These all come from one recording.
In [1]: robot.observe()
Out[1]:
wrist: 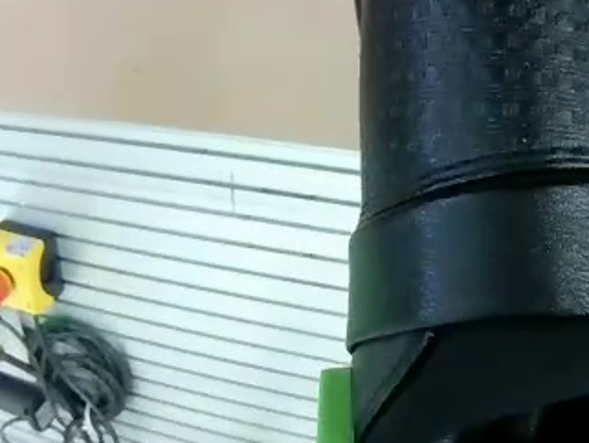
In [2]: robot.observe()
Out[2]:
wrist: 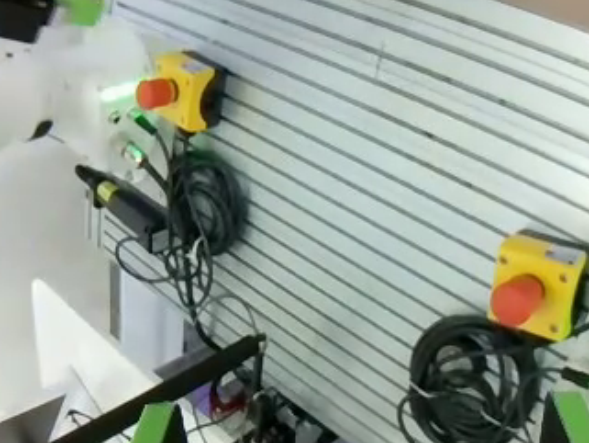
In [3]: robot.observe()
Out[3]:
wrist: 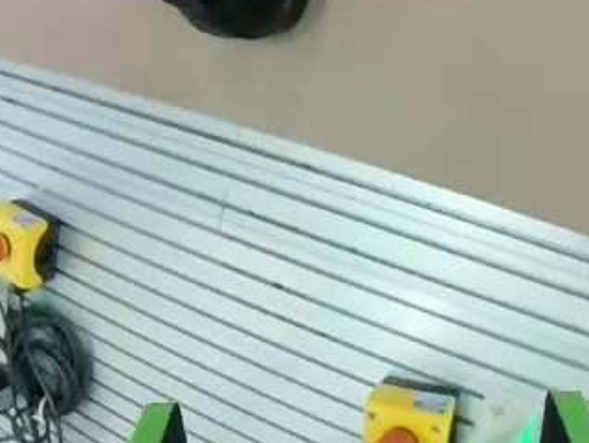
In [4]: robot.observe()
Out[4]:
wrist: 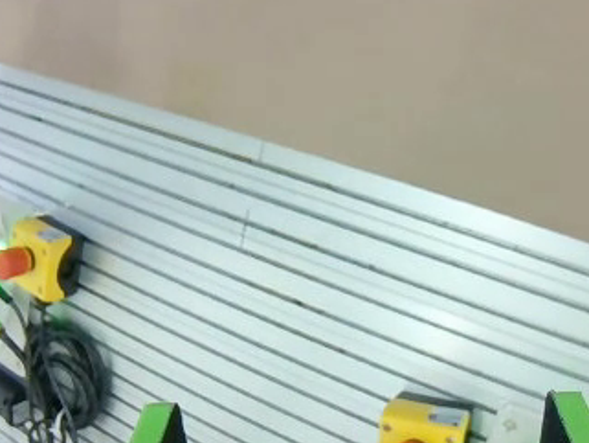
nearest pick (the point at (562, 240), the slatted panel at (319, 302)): point at (562, 240)
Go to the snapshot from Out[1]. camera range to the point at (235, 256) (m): 0.64
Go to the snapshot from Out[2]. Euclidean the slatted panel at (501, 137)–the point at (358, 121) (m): 0.17
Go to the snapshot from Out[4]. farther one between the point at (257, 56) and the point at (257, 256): point at (257, 256)
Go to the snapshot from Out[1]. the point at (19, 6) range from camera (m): 0.42
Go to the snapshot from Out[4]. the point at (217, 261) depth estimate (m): 0.69
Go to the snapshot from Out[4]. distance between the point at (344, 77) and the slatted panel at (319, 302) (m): 0.26
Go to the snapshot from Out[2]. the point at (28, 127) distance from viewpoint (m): 0.80
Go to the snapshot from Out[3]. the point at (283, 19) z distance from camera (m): 0.39
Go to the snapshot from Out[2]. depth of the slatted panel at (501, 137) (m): 0.60
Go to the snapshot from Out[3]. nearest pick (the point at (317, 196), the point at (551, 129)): point at (551, 129)
